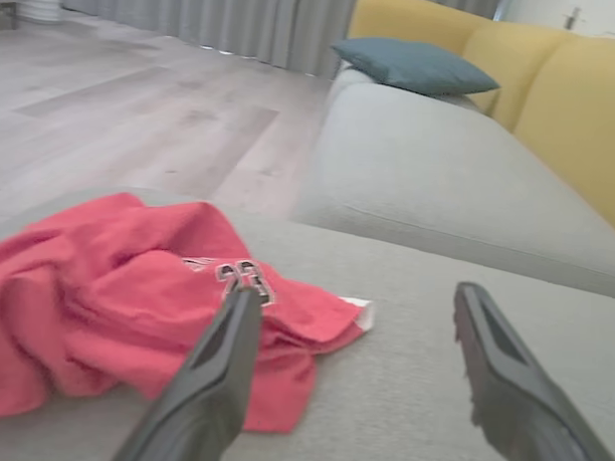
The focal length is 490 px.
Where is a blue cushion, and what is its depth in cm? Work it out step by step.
Position in the image: (415, 66)
Endpoints: (335, 45), (497, 88)
Size in the image = sqrt((497 - 335)^2 + (88 - 45)^2) = 168 px
True size ≈ 63.4 cm
Distance = focal length * true size / size in the image = 490 * 63.4 / 168 = 184.9 cm
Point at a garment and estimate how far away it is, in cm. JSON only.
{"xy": [70, 312], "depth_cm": 23.0}
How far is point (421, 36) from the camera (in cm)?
275.6
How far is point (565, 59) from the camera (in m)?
1.435
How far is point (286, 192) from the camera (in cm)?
154.4
